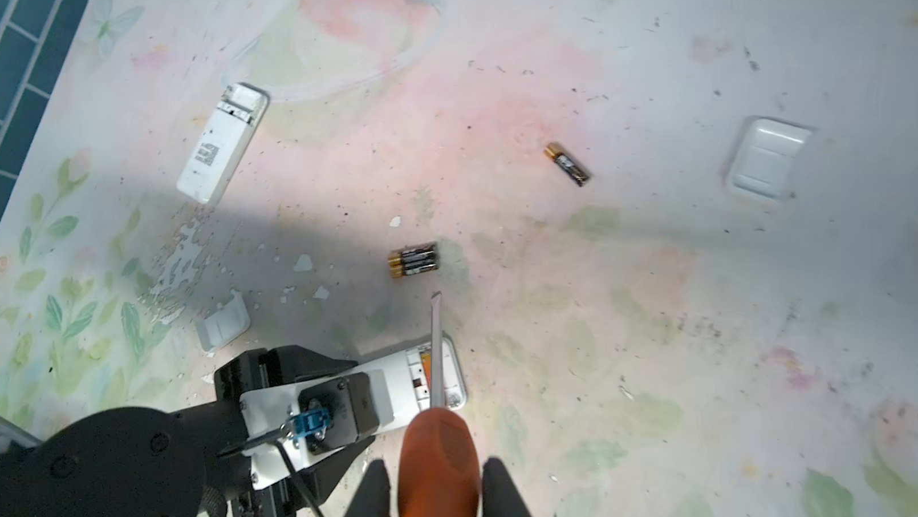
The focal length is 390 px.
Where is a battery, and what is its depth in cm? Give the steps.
Position in the image: (411, 260)
Edge pixels: (389, 265), (438, 255)
Size in the image = sqrt((438 - 389)^2 + (265 - 255)^2) = 50 px
True size: about 4.5 cm
Distance = focal length * true size / size in the image = 390 * 4.5 / 50 = 35.1 cm
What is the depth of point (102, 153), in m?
0.493
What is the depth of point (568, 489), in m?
0.281
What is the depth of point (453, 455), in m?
0.087
